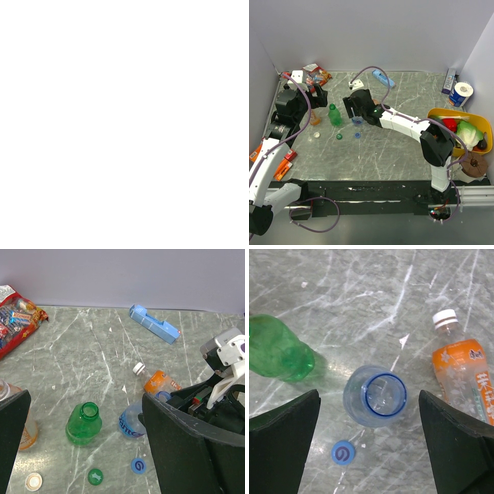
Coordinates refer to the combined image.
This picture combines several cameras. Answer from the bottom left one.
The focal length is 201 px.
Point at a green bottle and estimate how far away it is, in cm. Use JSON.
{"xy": [83, 425], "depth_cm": 31.7}
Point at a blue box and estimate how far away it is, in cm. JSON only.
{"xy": [153, 323], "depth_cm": 60.7}
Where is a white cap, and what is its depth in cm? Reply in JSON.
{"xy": [33, 482], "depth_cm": 37.5}
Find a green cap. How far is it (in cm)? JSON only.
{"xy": [95, 477], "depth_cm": 38.9}
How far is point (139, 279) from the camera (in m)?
0.584
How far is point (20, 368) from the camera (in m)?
0.489
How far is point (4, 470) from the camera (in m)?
0.110
